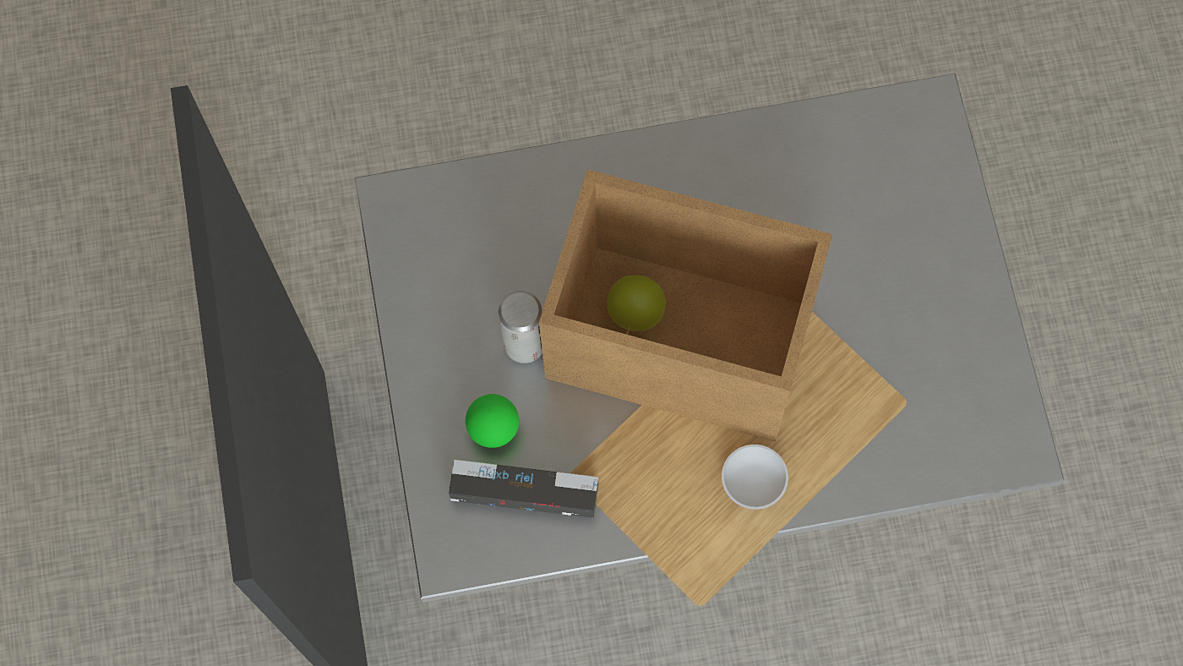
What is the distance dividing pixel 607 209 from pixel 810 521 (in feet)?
1.506

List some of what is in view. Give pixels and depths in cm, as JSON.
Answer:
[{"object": "can", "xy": [520, 326], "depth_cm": 235.6}, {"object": "box", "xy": [524, 488], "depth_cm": 239.0}]

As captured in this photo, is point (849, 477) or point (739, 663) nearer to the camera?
point (849, 477)

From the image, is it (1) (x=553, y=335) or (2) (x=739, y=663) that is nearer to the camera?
(1) (x=553, y=335)

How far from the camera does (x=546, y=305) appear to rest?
227.2cm

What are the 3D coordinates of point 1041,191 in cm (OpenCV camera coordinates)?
(78.5, -24.7, 341.2)

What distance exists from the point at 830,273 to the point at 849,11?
1140 mm

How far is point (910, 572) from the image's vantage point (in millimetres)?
3203

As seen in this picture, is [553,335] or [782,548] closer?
[553,335]

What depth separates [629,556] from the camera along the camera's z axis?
2402 mm

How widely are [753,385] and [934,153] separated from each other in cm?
50.3

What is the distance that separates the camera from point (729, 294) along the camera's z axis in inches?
98.57

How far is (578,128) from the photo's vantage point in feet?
11.353

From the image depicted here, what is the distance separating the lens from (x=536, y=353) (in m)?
2.459

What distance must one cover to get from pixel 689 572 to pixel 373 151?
1.322 meters

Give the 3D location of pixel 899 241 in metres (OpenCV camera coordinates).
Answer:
(0.398, -0.118, 2.528)

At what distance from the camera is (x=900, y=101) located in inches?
101.98

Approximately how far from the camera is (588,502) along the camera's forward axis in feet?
7.821
